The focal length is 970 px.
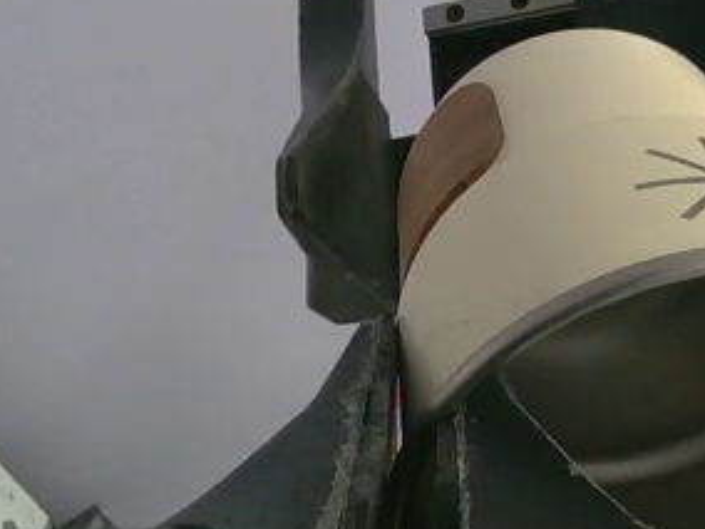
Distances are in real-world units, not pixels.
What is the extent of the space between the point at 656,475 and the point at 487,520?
96 millimetres

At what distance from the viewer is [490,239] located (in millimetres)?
123

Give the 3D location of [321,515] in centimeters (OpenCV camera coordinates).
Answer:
(-0.2, 2.0, 8.1)

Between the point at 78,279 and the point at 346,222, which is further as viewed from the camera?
the point at 78,279

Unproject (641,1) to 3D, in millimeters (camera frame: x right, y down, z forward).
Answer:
(81, -74, 259)

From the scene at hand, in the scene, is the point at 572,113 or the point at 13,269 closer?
the point at 572,113

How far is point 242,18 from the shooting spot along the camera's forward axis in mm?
742

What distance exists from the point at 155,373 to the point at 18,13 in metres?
0.31

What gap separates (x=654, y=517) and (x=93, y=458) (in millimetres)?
764

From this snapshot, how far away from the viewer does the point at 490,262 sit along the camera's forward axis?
119 millimetres

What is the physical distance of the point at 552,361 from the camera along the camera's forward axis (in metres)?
0.17

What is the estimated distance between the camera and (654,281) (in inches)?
3.97

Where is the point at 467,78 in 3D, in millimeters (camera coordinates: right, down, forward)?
(21, -33, 171)

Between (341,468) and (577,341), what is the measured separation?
87 millimetres

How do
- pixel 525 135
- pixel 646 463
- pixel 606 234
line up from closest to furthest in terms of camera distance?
pixel 606 234
pixel 525 135
pixel 646 463

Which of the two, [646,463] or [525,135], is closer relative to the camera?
[525,135]

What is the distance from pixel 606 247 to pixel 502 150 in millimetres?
36

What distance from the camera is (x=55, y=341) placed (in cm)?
82.7

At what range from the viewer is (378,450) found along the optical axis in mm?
96

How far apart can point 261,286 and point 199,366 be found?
8.7cm

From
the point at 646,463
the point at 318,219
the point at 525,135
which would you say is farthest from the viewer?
the point at 318,219

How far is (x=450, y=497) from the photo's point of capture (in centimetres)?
8.4

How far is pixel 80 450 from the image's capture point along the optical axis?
86.1cm
